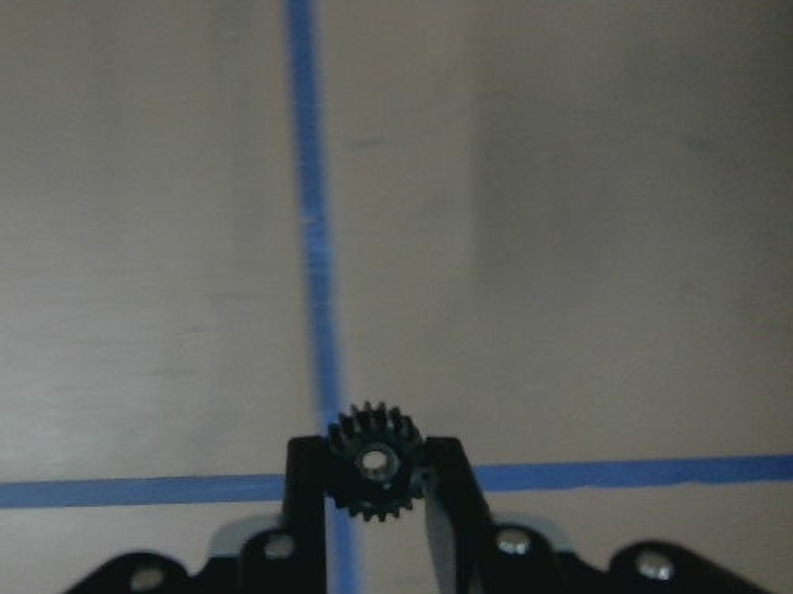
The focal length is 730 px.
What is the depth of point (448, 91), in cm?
24.2
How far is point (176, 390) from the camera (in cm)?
25.4
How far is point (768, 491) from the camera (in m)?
0.254
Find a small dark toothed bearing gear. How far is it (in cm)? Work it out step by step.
Pixel: (374, 444)
Edges: (375, 407), (375, 515)
Size in pixels = 515 - 407 = 108 px
Real size ≈ 2.1 cm
Distance from the camera = focal length × real size / size in pixels = 730 × 2.1 / 108 = 14.2 cm
